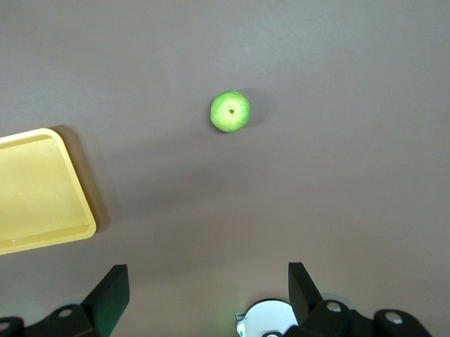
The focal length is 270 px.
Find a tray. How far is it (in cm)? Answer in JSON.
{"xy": [44, 207], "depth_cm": 63.9}
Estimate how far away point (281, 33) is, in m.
0.51
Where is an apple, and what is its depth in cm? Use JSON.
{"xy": [230, 108], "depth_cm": 48.6}
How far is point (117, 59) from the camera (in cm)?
53.9
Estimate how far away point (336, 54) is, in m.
0.52
